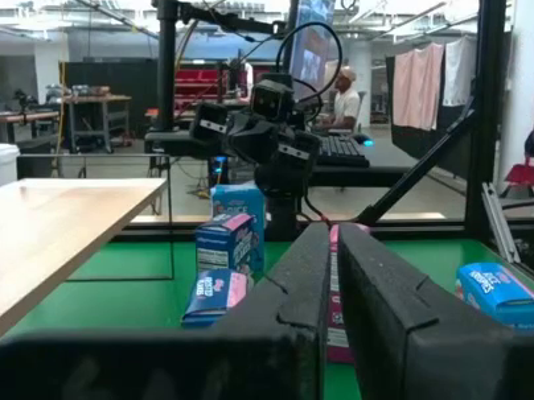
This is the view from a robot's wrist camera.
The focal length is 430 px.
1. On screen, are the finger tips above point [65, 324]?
yes
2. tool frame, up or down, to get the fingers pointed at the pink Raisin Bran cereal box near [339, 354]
down
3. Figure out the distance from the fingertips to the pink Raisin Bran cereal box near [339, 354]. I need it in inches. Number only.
13.6
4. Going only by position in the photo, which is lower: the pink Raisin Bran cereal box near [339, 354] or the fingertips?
the pink Raisin Bran cereal box near [339, 354]
